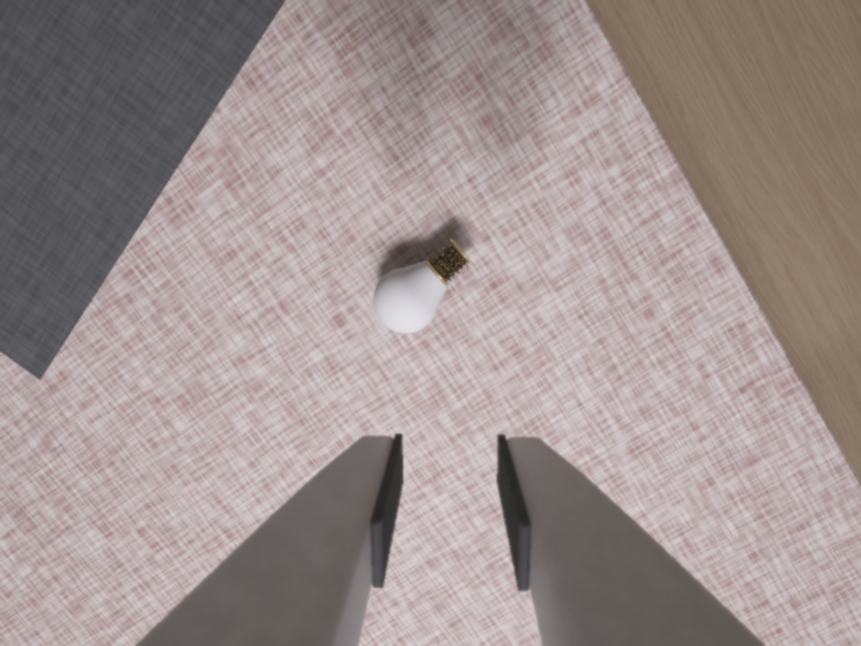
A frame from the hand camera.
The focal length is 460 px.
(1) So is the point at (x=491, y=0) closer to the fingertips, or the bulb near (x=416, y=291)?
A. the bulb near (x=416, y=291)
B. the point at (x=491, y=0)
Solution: A
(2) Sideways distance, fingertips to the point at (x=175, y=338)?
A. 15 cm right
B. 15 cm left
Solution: B
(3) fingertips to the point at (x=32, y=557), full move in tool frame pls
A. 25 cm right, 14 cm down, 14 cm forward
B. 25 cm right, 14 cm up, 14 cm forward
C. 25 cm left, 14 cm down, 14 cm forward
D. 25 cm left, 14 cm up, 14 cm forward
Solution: C
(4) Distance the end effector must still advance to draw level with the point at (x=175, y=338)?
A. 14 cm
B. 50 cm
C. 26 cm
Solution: A
